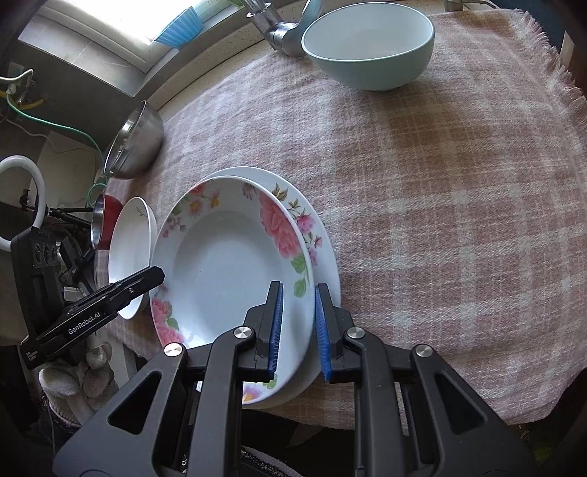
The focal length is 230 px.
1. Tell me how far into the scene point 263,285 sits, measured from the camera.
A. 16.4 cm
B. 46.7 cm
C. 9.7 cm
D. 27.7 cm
A
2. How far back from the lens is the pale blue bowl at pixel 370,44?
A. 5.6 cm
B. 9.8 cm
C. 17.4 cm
C
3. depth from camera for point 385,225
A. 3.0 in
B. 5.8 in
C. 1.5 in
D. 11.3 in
B
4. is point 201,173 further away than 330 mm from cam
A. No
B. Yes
A
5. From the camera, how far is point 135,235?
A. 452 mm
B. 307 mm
B
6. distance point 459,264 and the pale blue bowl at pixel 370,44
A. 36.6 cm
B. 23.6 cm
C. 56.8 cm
B
